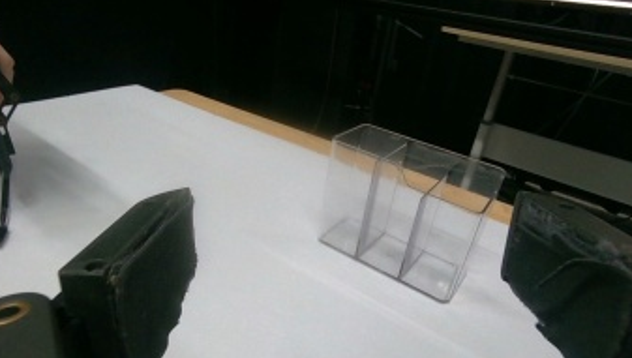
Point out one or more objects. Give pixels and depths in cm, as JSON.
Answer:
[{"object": "organizer", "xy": [409, 210], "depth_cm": 31.0}]

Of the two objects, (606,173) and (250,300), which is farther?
(606,173)

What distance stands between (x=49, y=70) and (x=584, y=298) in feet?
4.285

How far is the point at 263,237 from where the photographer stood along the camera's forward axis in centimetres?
37.4

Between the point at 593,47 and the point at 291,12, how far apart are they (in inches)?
42.28

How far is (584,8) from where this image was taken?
1362mm

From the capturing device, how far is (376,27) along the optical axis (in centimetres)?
180.4

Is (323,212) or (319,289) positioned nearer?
(319,289)

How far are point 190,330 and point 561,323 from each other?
9.54 inches

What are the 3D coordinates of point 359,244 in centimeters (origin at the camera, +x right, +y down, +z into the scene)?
(3.7, 5.6, 34.7)

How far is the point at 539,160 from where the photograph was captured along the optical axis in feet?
5.219

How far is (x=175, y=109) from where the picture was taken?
0.642 metres

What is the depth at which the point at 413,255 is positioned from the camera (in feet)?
1.058

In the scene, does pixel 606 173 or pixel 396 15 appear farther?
pixel 606 173

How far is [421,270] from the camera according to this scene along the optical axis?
324 mm

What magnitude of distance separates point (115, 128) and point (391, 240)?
1.367 ft

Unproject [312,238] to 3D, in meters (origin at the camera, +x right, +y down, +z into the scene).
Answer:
(-0.004, 0.056, 0.380)

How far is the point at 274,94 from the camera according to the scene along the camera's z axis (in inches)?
71.14
